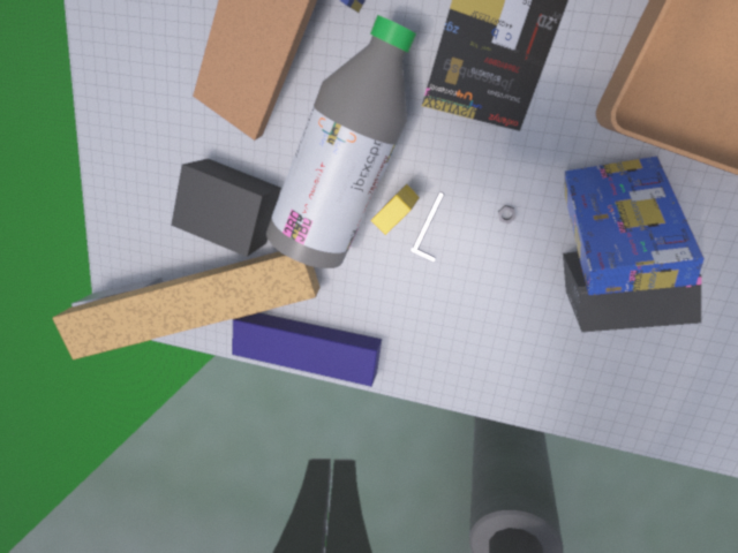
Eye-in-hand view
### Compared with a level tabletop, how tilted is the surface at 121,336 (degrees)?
11

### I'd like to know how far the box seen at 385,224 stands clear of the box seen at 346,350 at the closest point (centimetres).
11

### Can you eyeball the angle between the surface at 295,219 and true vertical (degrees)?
76

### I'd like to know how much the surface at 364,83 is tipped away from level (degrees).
30

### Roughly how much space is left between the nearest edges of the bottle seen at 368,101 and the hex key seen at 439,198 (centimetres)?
5

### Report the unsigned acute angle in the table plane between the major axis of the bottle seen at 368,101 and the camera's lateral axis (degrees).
66

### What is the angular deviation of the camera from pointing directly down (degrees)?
24

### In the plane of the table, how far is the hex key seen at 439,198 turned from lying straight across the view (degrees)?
67

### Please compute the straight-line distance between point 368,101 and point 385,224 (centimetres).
9

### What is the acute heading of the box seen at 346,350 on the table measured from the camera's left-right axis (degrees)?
7

